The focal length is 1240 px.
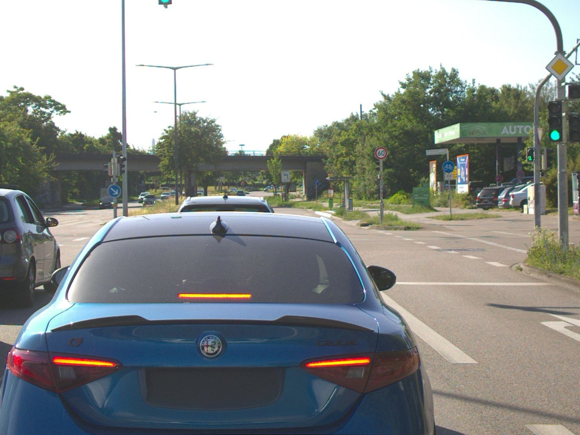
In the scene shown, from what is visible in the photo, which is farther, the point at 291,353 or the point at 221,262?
the point at 221,262

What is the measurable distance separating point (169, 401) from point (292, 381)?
1.52 feet

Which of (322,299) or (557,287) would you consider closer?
(322,299)

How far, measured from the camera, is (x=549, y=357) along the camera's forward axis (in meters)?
11.9

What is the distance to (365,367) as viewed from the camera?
4.65 m

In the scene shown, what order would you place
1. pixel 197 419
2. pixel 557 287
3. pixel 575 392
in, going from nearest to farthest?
pixel 197 419 → pixel 575 392 → pixel 557 287

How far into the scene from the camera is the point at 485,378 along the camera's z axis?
34.3 feet

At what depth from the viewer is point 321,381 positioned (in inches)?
181

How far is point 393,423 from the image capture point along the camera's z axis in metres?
4.68

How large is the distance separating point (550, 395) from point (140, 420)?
5735mm

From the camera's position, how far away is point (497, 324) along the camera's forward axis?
14.9m

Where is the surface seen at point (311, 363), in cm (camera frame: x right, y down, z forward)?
(8, 53, 459)

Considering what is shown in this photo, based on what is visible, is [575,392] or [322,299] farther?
[575,392]

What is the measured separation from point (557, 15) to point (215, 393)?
21.4 metres

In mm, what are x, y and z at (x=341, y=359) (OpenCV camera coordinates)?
(191, 526, 4653)

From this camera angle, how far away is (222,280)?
488cm

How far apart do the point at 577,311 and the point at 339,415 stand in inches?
497

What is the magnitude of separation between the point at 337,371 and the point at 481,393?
5.20 m

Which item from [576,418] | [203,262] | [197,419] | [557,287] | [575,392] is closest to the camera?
[197,419]

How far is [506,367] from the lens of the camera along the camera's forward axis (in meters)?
11.1

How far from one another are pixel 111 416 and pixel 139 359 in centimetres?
25

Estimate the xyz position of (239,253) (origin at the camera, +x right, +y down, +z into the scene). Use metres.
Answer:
(-0.20, 0.15, 5.02)

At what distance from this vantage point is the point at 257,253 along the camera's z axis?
5006 mm
